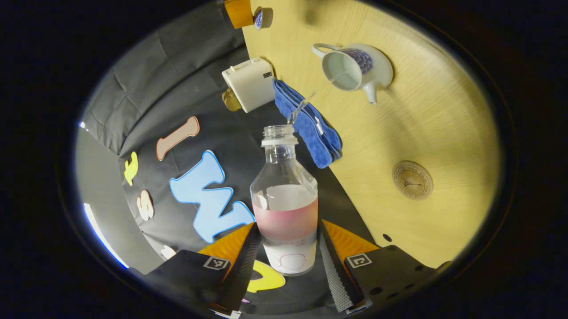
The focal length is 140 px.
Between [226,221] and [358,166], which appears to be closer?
[358,166]

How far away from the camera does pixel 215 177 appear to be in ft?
1.688

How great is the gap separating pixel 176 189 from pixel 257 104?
56.8cm

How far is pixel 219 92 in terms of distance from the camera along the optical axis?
0.574 m

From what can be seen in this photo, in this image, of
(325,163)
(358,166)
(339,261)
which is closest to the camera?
(339,261)

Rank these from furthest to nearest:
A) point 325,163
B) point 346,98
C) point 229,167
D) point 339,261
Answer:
point 229,167, point 325,163, point 346,98, point 339,261

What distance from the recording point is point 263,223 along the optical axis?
107 mm

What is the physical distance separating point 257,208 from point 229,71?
0.486 meters

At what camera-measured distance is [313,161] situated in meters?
0.497

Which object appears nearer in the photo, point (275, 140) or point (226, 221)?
point (275, 140)

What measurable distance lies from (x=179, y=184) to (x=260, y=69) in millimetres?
629

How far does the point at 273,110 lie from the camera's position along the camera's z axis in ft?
1.820

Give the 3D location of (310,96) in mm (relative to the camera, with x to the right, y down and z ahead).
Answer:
(69, -196, 339)

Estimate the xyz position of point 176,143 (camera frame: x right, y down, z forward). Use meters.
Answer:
(-0.530, -0.097, 0.540)

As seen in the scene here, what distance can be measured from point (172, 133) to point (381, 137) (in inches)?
32.95

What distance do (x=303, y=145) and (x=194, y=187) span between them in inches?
19.53

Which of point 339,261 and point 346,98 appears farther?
point 346,98

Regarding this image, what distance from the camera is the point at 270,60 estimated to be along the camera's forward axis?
1.144ft

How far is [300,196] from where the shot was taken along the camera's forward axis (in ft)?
0.333

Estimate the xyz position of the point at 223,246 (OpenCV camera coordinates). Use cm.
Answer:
(-4.9, 7.8, 8.7)

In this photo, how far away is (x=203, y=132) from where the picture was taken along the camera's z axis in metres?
0.542

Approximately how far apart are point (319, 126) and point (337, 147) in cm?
8.3

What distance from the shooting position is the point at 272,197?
0.100 metres
